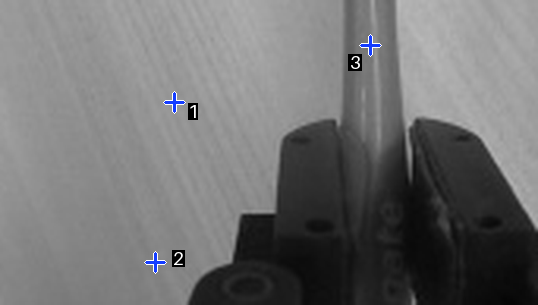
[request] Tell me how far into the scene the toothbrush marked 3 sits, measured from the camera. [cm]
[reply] 8.3 cm.
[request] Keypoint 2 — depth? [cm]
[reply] 15.4 cm.
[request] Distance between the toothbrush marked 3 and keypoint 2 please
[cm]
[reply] 8.9 cm.
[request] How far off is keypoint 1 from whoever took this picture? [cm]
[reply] 15.8 cm.
